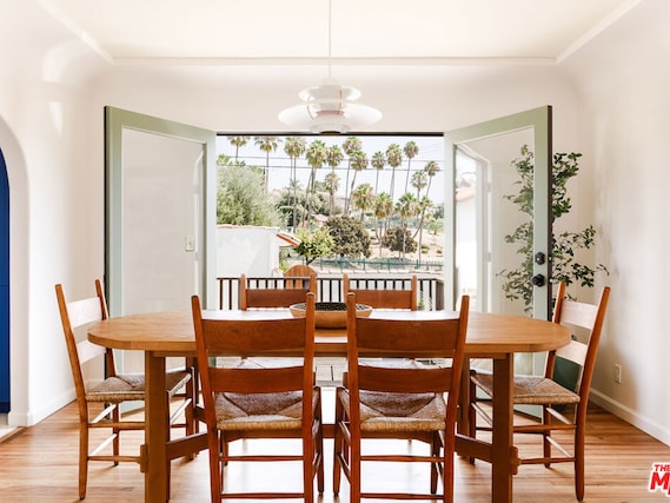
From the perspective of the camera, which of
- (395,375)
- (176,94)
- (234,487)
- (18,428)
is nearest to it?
(395,375)

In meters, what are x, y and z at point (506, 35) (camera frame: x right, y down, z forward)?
(1.12, -1.41, 3.34)

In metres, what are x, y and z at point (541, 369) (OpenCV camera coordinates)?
(1.37, 0.78, 3.40)

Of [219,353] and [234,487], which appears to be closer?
[219,353]

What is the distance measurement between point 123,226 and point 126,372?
105 centimetres

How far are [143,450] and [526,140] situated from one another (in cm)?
294

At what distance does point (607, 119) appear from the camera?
359cm

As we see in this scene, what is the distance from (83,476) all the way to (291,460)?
1000 mm

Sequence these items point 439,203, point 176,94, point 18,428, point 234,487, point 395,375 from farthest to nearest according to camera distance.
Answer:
point 439,203 → point 176,94 → point 18,428 → point 234,487 → point 395,375

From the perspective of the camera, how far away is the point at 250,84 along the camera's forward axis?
4007 millimetres

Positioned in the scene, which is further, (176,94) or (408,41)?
(176,94)

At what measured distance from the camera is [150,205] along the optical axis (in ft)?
12.2

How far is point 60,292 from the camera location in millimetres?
2161

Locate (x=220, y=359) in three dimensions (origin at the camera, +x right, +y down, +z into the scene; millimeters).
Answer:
(-1139, 1079, 5056)

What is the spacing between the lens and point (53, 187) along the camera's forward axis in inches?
136

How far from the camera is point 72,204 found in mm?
3739

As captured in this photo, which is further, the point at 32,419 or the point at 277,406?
the point at 32,419

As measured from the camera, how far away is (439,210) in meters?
13.6

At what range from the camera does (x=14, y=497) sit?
228 cm

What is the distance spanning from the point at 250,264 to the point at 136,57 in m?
6.79

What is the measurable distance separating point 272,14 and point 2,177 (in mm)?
2093

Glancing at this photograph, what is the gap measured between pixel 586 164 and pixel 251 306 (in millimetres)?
2748

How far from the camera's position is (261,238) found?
10224 millimetres
